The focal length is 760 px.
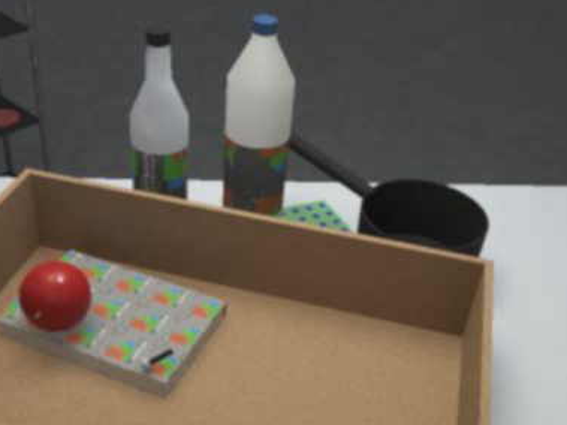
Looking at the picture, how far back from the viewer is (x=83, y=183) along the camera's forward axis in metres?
0.971

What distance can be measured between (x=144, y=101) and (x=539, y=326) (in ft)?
1.917

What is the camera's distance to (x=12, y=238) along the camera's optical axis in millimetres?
966

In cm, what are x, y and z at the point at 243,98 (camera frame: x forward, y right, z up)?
(97.5, -5.2, 14.5)

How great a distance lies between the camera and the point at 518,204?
1.245m

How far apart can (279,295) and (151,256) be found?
177 millimetres

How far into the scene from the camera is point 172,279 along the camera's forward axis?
1.009 meters

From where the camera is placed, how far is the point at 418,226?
1131 millimetres

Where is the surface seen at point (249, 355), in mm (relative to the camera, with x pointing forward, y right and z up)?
(902, -41, -171)

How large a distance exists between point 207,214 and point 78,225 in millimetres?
188

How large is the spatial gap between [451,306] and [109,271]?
0.433 m

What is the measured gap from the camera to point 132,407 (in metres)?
0.818

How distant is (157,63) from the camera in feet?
3.086

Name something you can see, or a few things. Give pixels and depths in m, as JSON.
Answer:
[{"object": "book", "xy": [126, 326], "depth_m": 0.889}, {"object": "bottle", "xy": [258, 124], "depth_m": 0.990}]

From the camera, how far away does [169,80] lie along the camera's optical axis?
962 mm
